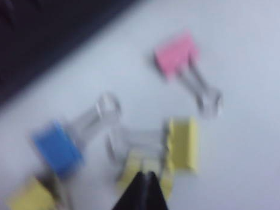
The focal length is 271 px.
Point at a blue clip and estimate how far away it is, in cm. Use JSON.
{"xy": [57, 146], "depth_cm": 14.7}
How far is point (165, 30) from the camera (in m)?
0.182
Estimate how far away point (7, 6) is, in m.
0.165
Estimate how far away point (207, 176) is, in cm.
14.5
